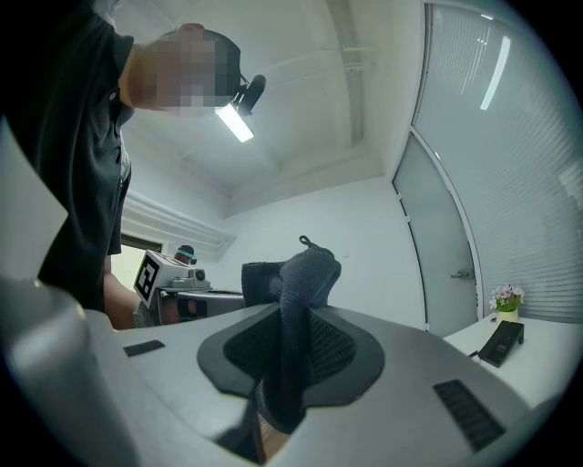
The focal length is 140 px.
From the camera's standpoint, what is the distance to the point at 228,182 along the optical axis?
9.289 feet

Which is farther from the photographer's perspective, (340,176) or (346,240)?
(340,176)

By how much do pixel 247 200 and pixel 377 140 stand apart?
2525 millimetres

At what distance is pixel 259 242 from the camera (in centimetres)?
228.5

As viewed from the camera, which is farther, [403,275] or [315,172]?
[315,172]

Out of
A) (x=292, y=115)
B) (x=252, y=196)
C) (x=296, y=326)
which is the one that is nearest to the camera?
(x=296, y=326)

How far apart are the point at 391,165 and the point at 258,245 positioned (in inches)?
90.99

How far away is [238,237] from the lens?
98.68 inches

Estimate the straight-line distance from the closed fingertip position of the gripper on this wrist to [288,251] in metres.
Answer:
1.946

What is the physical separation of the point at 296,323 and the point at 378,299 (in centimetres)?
186.4

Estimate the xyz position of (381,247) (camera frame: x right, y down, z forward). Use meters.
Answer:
(1.120, 0.178, 1.564)

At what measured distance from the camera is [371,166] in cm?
190.8

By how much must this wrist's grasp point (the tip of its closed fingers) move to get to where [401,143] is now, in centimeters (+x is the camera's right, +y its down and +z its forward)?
(114.6, -99.9, 96.1)

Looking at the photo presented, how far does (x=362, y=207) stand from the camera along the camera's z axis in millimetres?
1767

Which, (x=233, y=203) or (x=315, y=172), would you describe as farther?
(x=233, y=203)

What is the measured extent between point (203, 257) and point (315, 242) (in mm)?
2021

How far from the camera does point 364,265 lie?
1.600m

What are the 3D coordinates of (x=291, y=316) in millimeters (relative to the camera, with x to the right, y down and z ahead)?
(-1, 62, 94)

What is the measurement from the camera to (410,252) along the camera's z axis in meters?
1.402

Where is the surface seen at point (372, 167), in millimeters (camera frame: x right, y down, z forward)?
(1267, -1059, 1898)

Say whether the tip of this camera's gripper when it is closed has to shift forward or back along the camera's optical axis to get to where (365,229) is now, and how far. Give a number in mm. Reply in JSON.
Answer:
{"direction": "forward", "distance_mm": 1583}

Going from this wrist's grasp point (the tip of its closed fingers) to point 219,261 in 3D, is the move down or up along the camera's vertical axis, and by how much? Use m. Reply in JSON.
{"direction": "down", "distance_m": 0.506}

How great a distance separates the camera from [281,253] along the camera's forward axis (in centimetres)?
207.4

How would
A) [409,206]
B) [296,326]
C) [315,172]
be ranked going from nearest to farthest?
[296,326] < [409,206] < [315,172]

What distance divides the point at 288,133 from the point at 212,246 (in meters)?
2.486

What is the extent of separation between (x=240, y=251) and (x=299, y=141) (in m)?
2.248

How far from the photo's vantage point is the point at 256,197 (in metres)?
2.630
